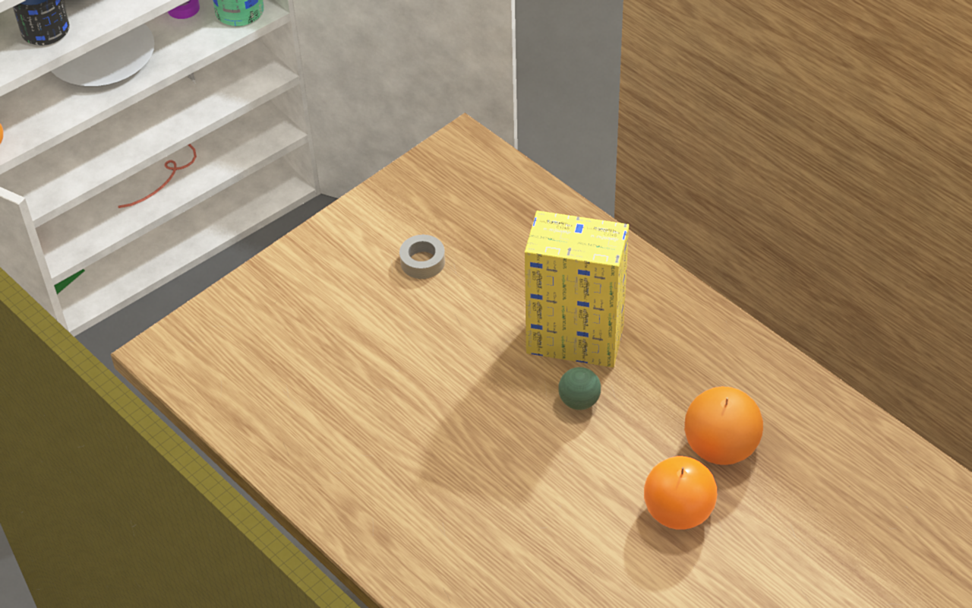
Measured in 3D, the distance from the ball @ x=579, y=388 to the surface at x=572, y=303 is 0.1 meters.
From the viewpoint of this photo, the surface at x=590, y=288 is 1.9 meters away.
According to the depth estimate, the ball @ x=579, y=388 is 1.9 meters from the camera.
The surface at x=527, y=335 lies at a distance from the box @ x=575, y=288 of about 0.1 meters.
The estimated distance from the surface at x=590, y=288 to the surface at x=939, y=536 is 0.4 meters.
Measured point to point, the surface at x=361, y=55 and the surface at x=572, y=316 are 1.3 meters apart.
